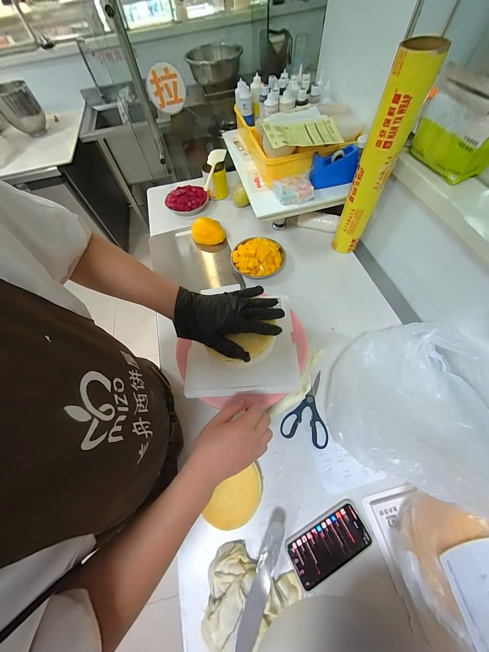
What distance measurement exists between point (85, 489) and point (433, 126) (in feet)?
3.00

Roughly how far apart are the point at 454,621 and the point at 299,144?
990mm

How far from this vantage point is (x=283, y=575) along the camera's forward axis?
42.5 cm

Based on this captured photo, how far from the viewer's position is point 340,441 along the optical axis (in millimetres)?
459

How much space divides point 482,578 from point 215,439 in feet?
1.54

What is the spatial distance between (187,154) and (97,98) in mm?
791

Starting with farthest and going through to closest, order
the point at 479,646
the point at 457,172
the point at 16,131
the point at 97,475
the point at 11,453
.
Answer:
1. the point at 16,131
2. the point at 457,172
3. the point at 479,646
4. the point at 97,475
5. the point at 11,453

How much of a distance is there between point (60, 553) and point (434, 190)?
34.62 inches

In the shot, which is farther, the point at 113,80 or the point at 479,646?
the point at 113,80

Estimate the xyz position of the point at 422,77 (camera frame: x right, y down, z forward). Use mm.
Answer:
(328, -458, 404)

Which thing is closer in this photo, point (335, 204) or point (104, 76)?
point (335, 204)

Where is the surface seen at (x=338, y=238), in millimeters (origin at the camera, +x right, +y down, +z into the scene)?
(323, -298, 751)

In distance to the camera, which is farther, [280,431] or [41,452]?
[280,431]

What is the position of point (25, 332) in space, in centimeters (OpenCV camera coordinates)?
(-20.7, 0.7, 20.8)

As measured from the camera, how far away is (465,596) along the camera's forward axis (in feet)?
1.08

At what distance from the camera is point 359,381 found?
50.8cm

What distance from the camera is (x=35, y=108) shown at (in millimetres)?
1479

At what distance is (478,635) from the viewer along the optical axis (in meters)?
0.31

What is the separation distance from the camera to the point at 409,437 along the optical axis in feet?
1.39

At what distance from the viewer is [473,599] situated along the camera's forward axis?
0.33m

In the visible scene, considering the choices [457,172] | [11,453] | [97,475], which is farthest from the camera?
[457,172]

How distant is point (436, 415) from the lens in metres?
0.49

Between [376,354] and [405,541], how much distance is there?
13.83 inches
